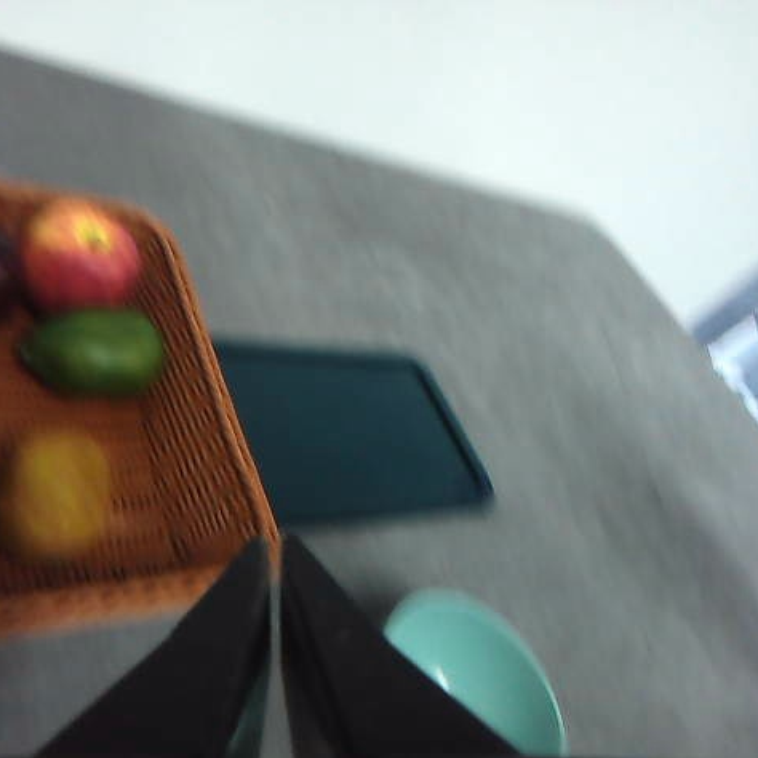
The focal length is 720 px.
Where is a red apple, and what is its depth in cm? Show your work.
Position in the image: (80, 258)
Opposite edges: (23, 258), (136, 247)
Apparent size = sqrt((136 - 23)^2 + (258 - 247)^2) = 114 px
True size ≈ 6.7 cm
Depth = focal length * true size / apparent size = 720 * 6.7 / 114 = 42.3 cm
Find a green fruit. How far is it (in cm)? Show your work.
Position in the image: (83, 351)
Opposite edges: (18, 352), (163, 352)
Apparent size = 163 - 18 = 145 px
True size ≈ 8.3 cm
Depth = focal length * true size / apparent size = 720 * 8.3 / 145 = 41.2 cm
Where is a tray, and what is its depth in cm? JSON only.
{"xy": [354, 434], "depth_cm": 56.1}
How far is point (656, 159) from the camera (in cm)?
111.0
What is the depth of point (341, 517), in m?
0.500
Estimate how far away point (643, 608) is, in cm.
60.7
